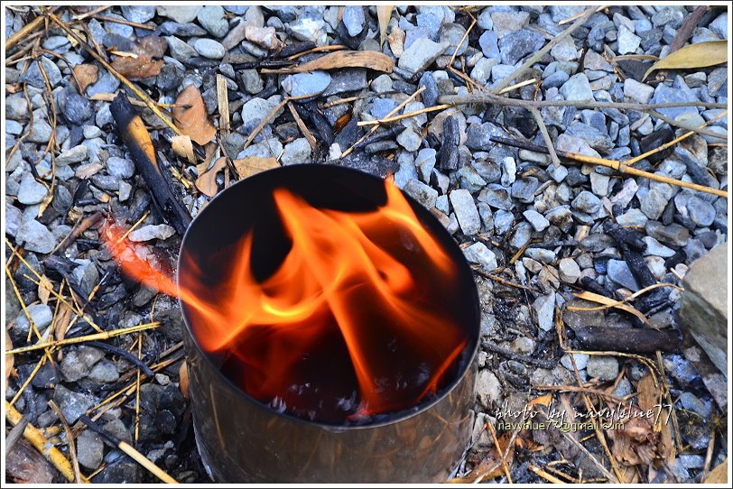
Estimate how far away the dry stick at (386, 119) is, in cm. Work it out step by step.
Edges: (341, 155), (424, 87)
Real size ≈ 8.2 cm
Size in pixels = √((424 - 341)² + (155 - 87)²) = 107 px
Focal length ≈ 1400 px
Depth = focal length × real size / size in pixels = 1400 × 8.2 / 107 = 107.3 cm
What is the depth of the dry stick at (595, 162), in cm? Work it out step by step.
Edges: (494, 137), (727, 193)
Real size ≈ 17.8 cm
Size in pixels = √((727 - 494)² + (193 - 137)²) = 240 px
Depth = focal length × real size / size in pixels = 1400 × 17.8 / 240 = 103.8 cm
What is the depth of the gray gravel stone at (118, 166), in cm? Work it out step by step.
Edges: (106, 167), (134, 167)
Real size ≈ 2.1 cm
Size in pixels = 134 - 106 = 28 px
Depth = focal length × real size / size in pixels = 1400 × 2.1 / 28 = 105.0 cm
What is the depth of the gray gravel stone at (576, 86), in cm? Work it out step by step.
Edges: (559, 90), (592, 90)
Real size ≈ 2.5 cm
Size in pixels = 592 - 559 = 33 px
Depth = focal length × real size / size in pixels = 1400 × 2.5 / 33 = 106.1 cm
